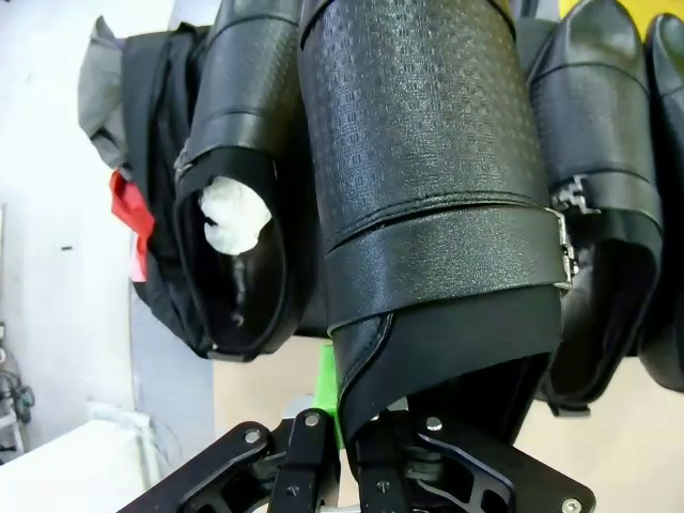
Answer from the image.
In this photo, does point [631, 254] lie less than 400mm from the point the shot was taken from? yes
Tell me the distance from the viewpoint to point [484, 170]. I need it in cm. 9.1cm
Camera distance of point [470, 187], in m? 0.090m
